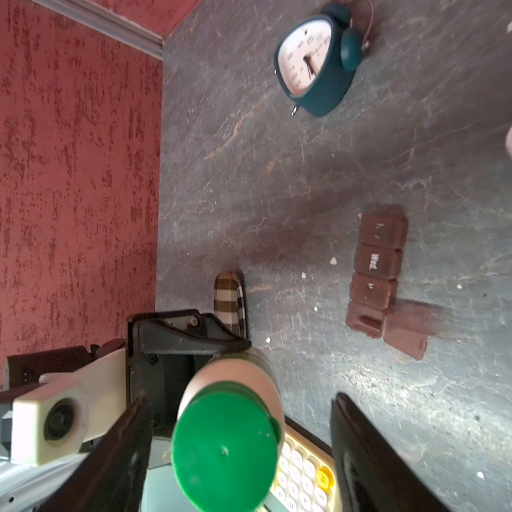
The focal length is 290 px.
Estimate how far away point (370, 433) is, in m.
0.074
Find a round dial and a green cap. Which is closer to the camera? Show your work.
Round dial: pixel (303, 50), depth ~ 33.8 cm
Green cap: pixel (226, 431), depth ~ 10.2 cm
Compare the depths: 10.2 < 33.8
Closer to the camera: green cap
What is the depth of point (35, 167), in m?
0.624
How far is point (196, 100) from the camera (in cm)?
59.8
